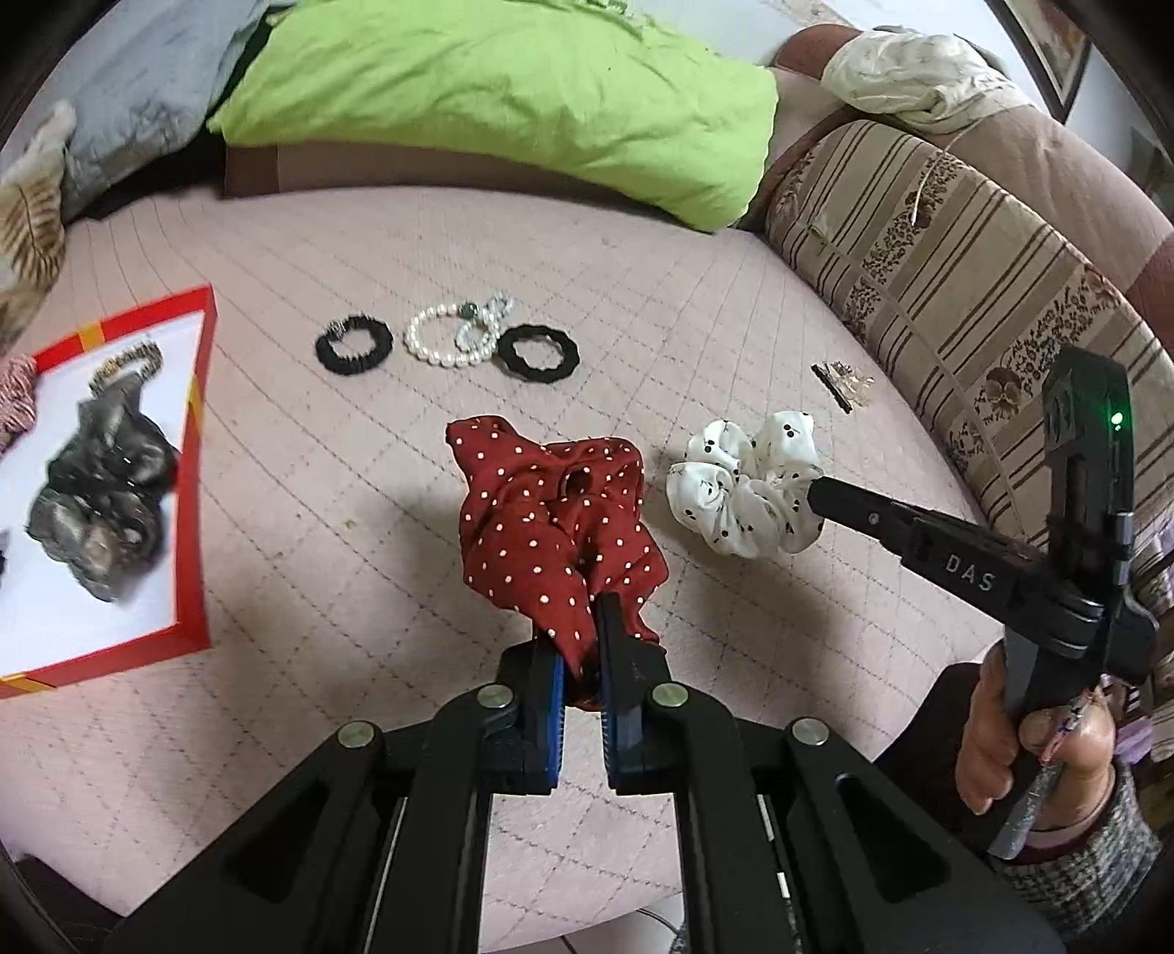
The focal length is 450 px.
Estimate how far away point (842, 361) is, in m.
0.463
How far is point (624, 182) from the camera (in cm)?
48.4
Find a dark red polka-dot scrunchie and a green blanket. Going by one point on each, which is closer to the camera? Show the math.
Dark red polka-dot scrunchie: at (552, 531), depth ~ 12.0 cm
Green blanket: at (588, 111), depth ~ 38.3 cm
Compare the depths: 12.0 < 38.3
Answer: dark red polka-dot scrunchie
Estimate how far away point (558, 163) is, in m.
0.449
